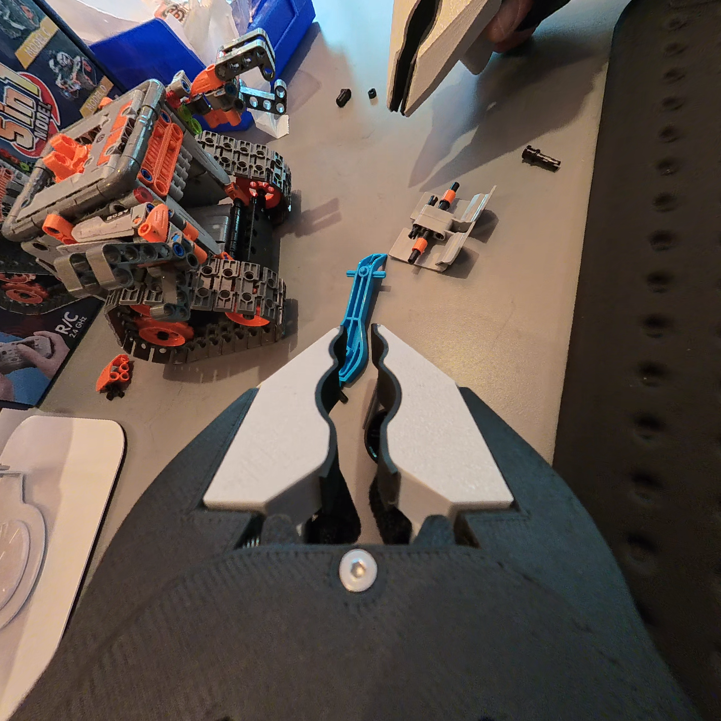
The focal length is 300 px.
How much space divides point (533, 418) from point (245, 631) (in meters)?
0.148

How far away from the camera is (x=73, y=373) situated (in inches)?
11.81

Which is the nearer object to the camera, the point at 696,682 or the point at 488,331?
the point at 696,682

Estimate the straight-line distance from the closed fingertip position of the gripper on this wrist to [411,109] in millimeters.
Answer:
144

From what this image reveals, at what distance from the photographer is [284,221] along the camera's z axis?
0.266 metres

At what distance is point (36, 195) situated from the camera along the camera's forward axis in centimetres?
16.5

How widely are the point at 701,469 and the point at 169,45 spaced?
18.07 inches

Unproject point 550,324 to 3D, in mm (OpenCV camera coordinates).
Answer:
(102, -19, 162)

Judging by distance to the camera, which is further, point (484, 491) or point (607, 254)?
point (607, 254)

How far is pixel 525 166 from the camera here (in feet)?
0.656

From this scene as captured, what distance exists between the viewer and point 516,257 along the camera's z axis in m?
0.181

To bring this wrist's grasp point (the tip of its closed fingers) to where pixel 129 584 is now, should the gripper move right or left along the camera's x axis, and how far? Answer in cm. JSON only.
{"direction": "left", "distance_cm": 3.9}

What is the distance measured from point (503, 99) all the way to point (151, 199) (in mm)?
251

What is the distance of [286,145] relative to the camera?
0.305m

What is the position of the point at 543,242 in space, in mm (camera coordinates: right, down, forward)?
(108, -70, 178)

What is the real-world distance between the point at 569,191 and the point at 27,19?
425mm

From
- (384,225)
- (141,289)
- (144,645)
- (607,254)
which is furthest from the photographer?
(384,225)

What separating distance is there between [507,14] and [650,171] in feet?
0.382

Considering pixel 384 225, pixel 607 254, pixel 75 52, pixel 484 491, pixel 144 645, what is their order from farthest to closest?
pixel 75 52
pixel 384 225
pixel 607 254
pixel 484 491
pixel 144 645

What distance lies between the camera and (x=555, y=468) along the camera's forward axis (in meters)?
0.133

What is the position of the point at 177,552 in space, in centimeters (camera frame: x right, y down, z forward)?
(-3.3, 3.5, 5.5)

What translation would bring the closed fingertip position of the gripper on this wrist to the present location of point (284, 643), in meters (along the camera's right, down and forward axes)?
(-0.011, 0.055, -0.110)

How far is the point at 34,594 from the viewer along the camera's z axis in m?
0.217

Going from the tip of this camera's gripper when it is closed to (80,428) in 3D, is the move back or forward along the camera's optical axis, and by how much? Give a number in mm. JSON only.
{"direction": "forward", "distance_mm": 111}

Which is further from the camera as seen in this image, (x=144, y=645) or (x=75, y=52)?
(x=75, y=52)

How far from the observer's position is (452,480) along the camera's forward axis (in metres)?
0.068

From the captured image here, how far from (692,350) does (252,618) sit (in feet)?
0.562
